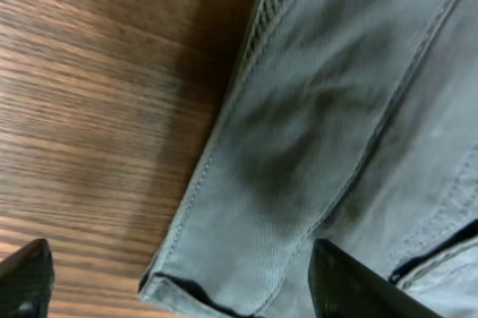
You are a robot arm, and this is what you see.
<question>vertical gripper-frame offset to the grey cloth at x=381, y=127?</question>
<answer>2.4 centimeters up</answer>
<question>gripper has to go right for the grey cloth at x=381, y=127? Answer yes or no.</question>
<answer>Yes</answer>
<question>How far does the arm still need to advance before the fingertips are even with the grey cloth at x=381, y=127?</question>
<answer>2.9 centimeters</answer>
